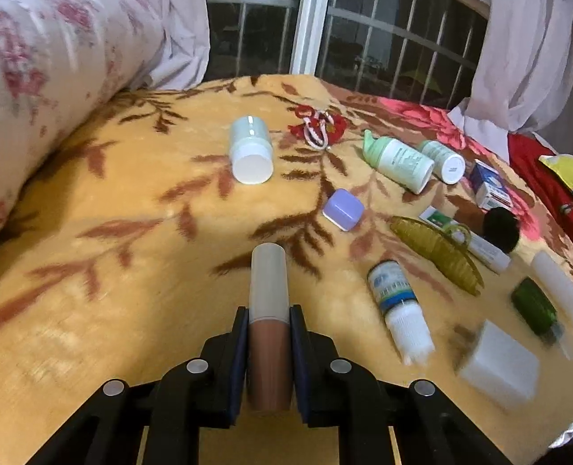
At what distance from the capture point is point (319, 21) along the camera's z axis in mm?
454

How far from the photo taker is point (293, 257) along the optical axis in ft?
0.605

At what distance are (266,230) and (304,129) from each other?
0.585 ft

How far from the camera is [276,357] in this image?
94 mm

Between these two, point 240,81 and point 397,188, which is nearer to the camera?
point 397,188

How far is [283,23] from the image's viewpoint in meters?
0.543

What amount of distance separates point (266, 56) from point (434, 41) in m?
0.493

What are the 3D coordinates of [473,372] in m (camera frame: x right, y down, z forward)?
(0.101, 0.072, 0.107)

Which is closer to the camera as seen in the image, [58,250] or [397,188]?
[58,250]

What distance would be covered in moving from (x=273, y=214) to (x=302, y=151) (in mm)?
123

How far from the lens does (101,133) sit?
10.35 inches

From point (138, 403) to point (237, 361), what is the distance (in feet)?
0.116

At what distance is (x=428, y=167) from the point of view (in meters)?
0.270

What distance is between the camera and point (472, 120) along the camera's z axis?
0.557m

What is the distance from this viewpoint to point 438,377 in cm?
11.4

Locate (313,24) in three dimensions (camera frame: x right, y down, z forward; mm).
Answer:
(64, -443, 457)

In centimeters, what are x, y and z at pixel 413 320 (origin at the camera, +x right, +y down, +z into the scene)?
(6.9, 4.6, 13.1)

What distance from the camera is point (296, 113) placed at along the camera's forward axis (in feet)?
1.073

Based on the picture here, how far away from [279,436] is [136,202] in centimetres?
20.0

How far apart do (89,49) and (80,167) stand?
0.134 m

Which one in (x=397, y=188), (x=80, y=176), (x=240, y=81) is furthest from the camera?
(x=240, y=81)

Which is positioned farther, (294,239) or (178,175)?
(178,175)

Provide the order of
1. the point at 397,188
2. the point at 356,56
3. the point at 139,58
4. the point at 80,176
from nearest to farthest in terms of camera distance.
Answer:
the point at 80,176 < the point at 397,188 < the point at 139,58 < the point at 356,56
